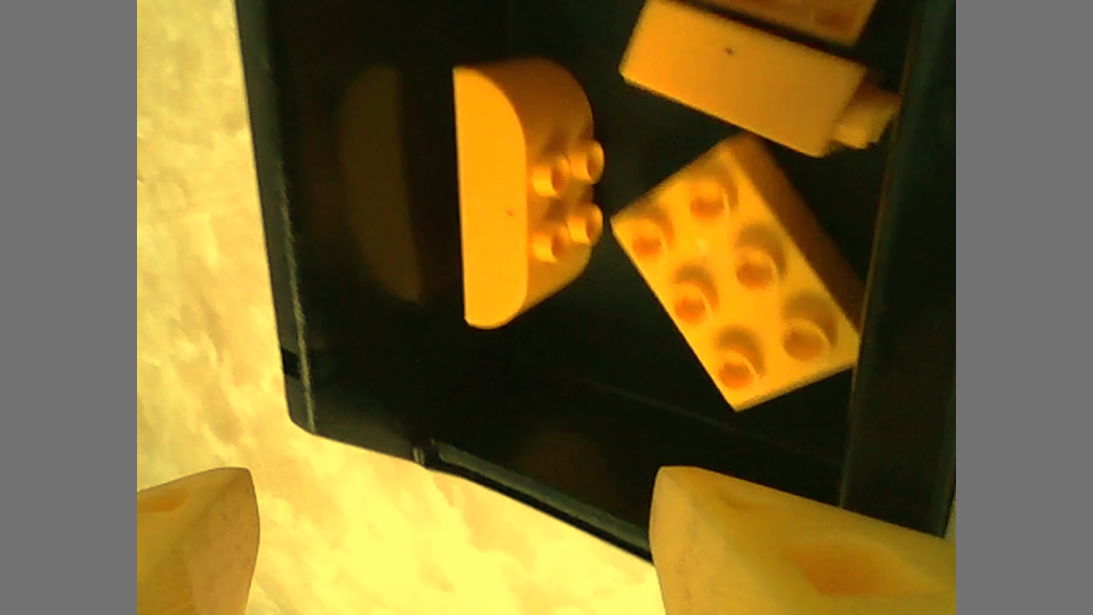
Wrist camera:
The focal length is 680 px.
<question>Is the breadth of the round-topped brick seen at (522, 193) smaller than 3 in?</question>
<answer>Yes.</answer>
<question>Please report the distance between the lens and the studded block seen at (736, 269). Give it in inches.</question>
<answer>5.3 in.</answer>
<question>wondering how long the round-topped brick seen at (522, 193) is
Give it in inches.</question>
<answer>2.3 in.</answer>
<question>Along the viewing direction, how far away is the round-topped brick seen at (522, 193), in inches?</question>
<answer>6.1 in.</answer>
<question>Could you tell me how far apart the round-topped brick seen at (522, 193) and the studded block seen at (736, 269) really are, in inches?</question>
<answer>1.9 in.</answer>
